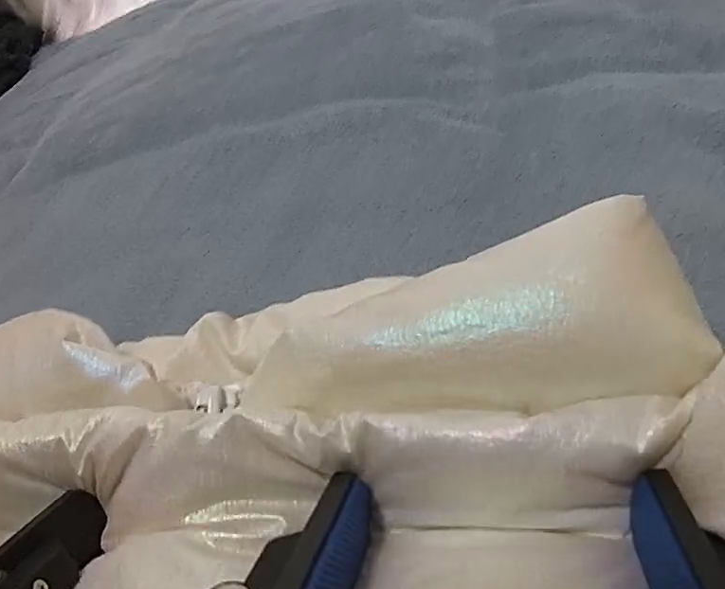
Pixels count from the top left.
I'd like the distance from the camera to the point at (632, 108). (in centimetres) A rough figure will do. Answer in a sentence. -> Seen from the camera, the point at (632, 108) lies at a depth of 22 cm.
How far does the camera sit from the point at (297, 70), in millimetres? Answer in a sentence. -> Seen from the camera, the point at (297, 70) lies at a depth of 360 mm.
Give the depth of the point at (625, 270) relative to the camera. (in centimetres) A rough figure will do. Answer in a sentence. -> The camera is separated from the point at (625, 270) by 11 cm.
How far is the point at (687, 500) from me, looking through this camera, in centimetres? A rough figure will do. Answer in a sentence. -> Looking through the camera, the point at (687, 500) is about 9 cm away.
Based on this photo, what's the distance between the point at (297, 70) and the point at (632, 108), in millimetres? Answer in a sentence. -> Measured in 3D, the distance from the point at (297, 70) to the point at (632, 108) is 221 mm.
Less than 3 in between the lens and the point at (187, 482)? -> no
